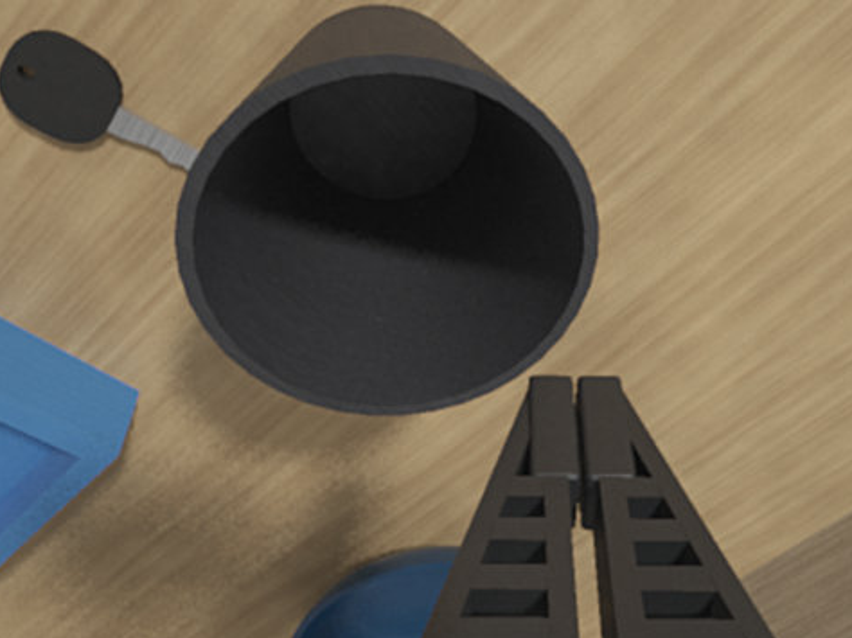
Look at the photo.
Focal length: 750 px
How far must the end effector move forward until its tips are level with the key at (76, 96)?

About 3.6 in.

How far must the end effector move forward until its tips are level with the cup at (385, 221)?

About 3.6 in.

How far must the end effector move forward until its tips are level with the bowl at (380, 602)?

About 3.6 in.

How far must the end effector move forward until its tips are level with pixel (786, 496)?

About 5.0 in.

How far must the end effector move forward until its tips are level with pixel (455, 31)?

About 4.4 in.

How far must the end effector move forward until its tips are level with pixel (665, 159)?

About 4.8 in.

